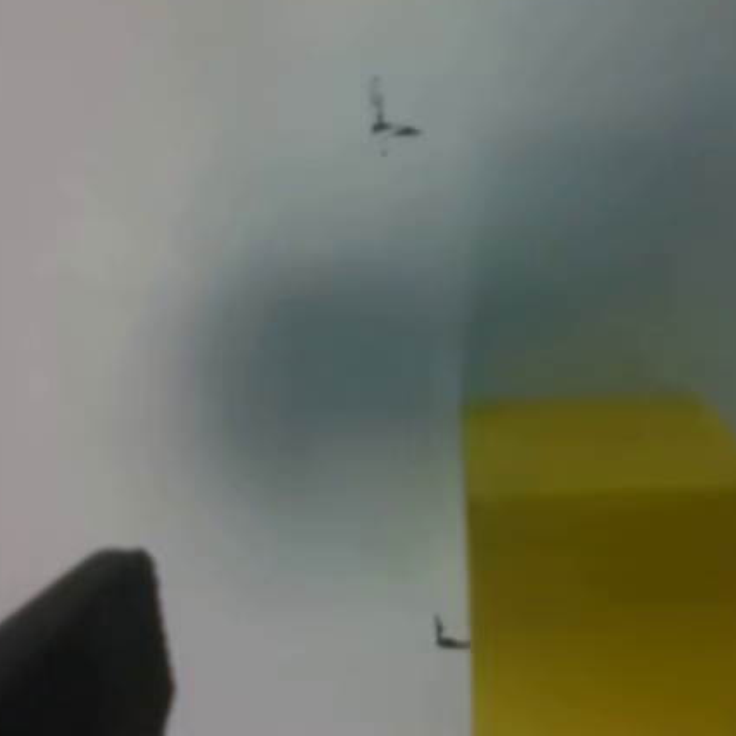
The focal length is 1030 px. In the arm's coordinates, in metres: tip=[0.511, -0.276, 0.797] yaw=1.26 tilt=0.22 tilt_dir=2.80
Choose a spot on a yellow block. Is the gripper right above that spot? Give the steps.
Yellow block: pixel (623, 516)
Going straight down, the gripper lands at: (532, 570)
Gap right in the picture: about 0.011 m
Gap up in the picture: about 0.007 m
Picture right, in the arm's axes = (cos(yaw), sin(yaw)) = (cos(1.26), sin(1.26)) = (0.306, 0.952)
Picture up, in the arm's axes = (-sin(yaw), cos(yaw)) = (-0.952, 0.306)
Move = gap right * picture right + gap up * picture up = 0.011 * (0.306, 0.952) + 0.007 * (-0.952, 0.306) = (-0.003, 0.013) m
Goal = tip + move = (0.511, -0.276) + (-0.003, 0.013) = (0.508, -0.263) m
Distance to move = sqrt((-0.003)^2 + 0.013^2) = 0.013 m
Lined up (within 0.02 m)? 0.013 < 0.02, so yes
